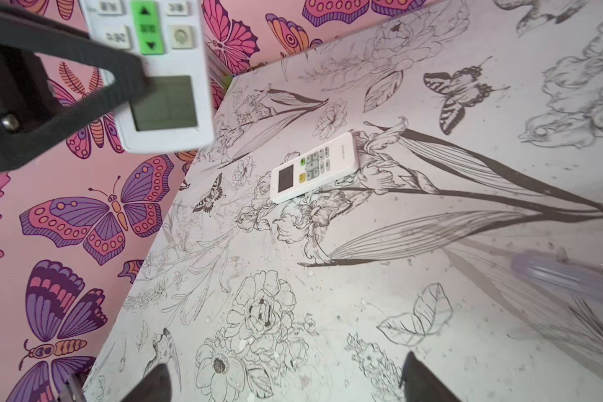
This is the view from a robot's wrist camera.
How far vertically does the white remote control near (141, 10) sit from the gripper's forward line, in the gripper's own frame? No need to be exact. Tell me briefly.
110 mm up relative to the gripper axis.

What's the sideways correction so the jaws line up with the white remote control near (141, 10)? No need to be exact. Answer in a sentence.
My estimate is 69 mm left.

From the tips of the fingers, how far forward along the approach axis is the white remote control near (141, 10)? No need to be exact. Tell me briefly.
Something like 106 mm.

